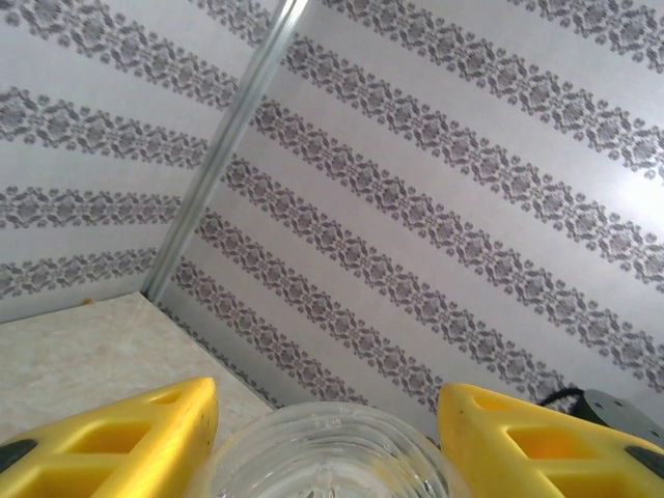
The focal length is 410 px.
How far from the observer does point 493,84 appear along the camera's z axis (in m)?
0.685

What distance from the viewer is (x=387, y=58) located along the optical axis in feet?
2.424

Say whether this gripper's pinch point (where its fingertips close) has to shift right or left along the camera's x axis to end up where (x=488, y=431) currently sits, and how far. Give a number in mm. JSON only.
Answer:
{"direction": "right", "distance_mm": 27}

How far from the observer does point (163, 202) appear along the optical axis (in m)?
0.837

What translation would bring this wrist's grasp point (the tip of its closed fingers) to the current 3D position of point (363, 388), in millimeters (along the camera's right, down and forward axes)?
(77, 239, 727)

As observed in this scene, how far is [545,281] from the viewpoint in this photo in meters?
0.690

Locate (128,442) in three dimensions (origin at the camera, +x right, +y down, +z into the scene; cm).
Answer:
(-3.5, 3.4, 7.2)

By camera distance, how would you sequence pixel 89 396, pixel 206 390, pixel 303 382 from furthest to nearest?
pixel 303 382 → pixel 89 396 → pixel 206 390

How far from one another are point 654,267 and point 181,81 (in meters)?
0.826

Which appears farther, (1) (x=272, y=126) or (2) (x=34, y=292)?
(1) (x=272, y=126)

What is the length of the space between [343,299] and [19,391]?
21.20 inches

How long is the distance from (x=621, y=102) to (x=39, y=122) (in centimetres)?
84.6

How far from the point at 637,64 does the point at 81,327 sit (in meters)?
1.013

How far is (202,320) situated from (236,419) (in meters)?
0.277

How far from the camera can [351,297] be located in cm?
81.1

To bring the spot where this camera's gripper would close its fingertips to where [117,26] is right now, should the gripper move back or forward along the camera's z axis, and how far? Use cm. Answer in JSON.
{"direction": "forward", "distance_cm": 44.8}

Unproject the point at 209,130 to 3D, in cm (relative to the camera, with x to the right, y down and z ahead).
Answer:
(-23.3, -24.6, 81.8)

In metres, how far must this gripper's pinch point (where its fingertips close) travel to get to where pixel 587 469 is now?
0.051

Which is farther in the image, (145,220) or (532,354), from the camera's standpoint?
(145,220)

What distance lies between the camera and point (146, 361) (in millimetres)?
743

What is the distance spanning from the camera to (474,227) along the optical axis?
719 mm

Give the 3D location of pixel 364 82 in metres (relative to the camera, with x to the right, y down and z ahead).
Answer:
(0.074, -0.316, 0.757)

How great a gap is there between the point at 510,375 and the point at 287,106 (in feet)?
2.160

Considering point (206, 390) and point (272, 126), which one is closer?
point (206, 390)

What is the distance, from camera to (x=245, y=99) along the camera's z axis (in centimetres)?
82.1

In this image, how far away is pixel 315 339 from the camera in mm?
846

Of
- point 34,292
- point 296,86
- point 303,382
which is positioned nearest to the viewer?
point 34,292
